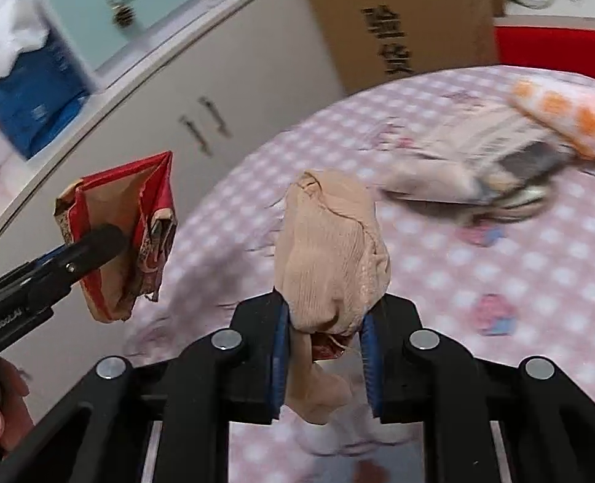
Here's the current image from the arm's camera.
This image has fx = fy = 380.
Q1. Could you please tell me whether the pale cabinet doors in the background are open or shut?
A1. The pale cabinet doors are shut.

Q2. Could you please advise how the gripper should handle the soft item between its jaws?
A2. Grip it gently, without snagging the fabric.

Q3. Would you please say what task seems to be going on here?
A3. The gripper seems to be picking up or moving a piece of beige fabric over a table.

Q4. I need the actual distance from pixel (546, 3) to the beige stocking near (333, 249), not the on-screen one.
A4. 138.6 cm.

